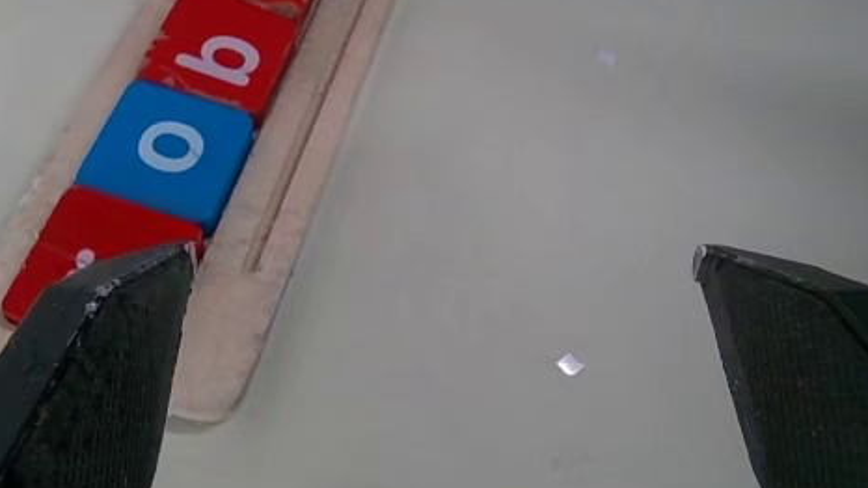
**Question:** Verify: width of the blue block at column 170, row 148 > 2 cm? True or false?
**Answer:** true

